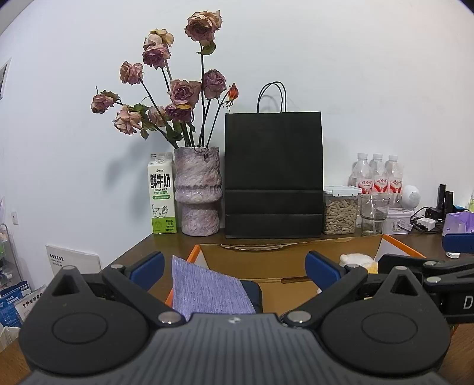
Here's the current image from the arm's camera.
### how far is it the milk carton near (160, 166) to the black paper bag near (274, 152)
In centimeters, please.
32

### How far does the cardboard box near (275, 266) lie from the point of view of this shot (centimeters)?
35

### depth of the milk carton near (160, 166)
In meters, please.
0.60

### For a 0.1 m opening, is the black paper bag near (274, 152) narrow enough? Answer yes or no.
no

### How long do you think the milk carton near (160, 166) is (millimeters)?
235

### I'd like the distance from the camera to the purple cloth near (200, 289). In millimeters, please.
225

